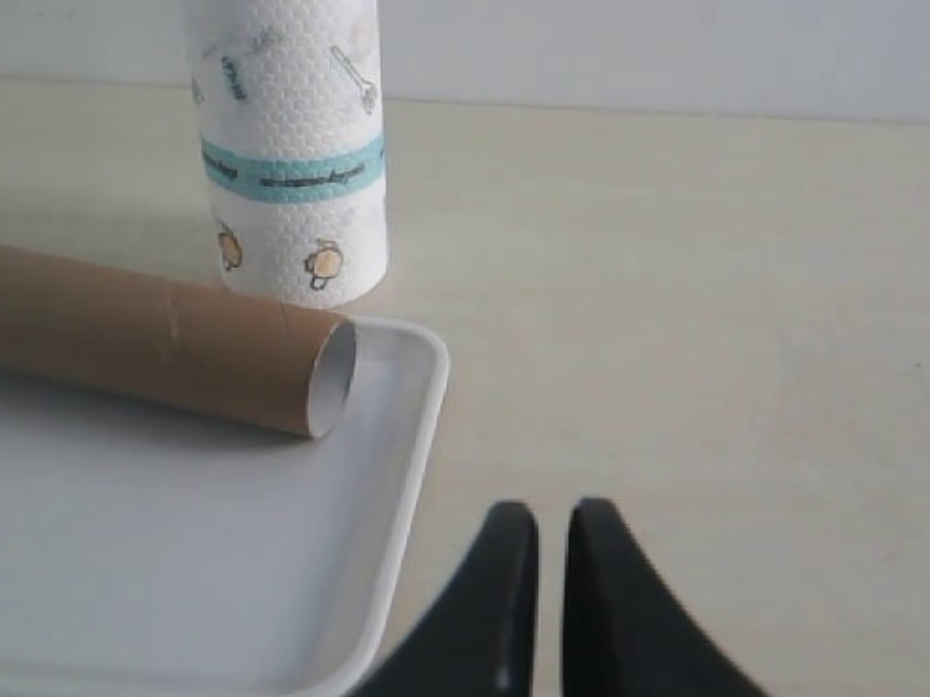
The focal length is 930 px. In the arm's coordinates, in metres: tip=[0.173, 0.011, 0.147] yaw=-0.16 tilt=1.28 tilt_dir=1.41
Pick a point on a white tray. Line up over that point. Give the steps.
White tray: at (153, 566)
Going straight down, the gripper lands: below the image
Gap right in the image ≈ -0.134 m
Gap up in the image ≈ 0.129 m
Image right, in the arm's axes = (cos(yaw), sin(yaw)) = (cos(-0.16), sin(-0.16)) = (0.987, -0.159)
Image up, in the arm's axes = (-sin(yaw), cos(yaw)) = (0.159, 0.987)
Move = gap right * image right + gap up * image up = -0.134 * (0.987, -0.159) + 0.129 * (0.159, 0.987) = (-0.112, 0.149) m
Goal = tip + move = (0.173, 0.011) + (-0.112, 0.149) = (0.061, 0.160) m
Distance to move = sqrt((-0.112)^2 + 0.149^2) = 0.186 m
Already lined up (within 0.02 m)? 0.186 >= 0.02, so no
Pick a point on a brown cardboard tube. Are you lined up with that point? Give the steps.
Brown cardboard tube: at (142, 332)
Going straight down, the gripper lands: below the image
Gap right in the image ≈ -0.156 m
Gap up in the image ≈ 0.206 m
Image right, in the arm's axes = (cos(yaw), sin(yaw)) = (cos(-0.16), sin(-0.16)) = (0.987, -0.159)
Image up, in the arm's axes = (-sin(yaw), cos(yaw)) = (0.159, 0.987)
Move = gap right * image right + gap up * image up = -0.156 * (0.987, -0.159) + 0.206 * (0.159, 0.987) = (-0.121, 0.228) m
Goal = tip + move = (0.173, 0.011) + (-0.121, 0.228) = (0.052, 0.239) m
Distance to move = sqrt((-0.121)^2 + 0.228^2) = 0.258 m
Lined up (within 0.02 m)? 0.258 >= 0.02, so no
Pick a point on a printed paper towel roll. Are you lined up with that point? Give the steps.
Printed paper towel roll: at (285, 95)
Going straight down, the gripper lands: below the image
Gap right in the image ≈ -0.112 m
Gap up in the image ≈ 0.291 m
Image right, in the arm's axes = (cos(yaw), sin(yaw)) = (cos(-0.16), sin(-0.16)) = (0.987, -0.159)
Image up, in the arm's axes = (-sin(yaw), cos(yaw)) = (0.159, 0.987)
Move = gap right * image right + gap up * image up = -0.112 * (0.987, -0.159) + 0.291 * (0.159, 0.987) = (-0.064, 0.305) m
Goal = tip + move = (0.173, 0.011) + (-0.064, 0.305) = (0.109, 0.316) m
Distance to move = sqrt((-0.064)^2 + 0.305^2) = 0.312 m
Lined up (within 0.02 m)? 0.312 >= 0.02, so no
